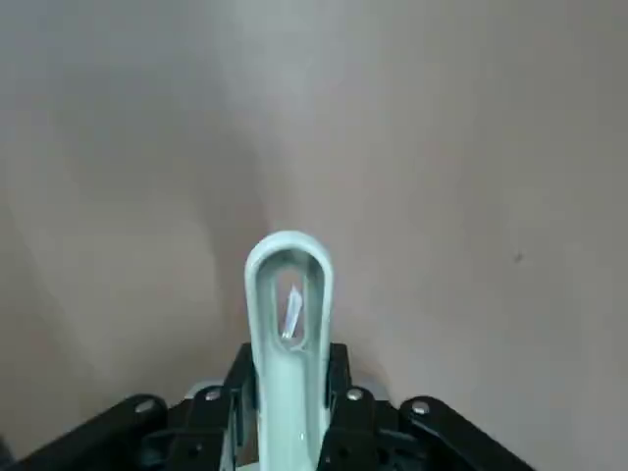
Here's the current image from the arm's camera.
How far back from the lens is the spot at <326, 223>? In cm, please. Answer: 27.2
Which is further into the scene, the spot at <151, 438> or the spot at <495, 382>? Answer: spot at <495, 382>
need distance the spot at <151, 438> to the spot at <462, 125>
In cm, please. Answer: 27.0
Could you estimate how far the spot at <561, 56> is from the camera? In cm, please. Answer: 28.1
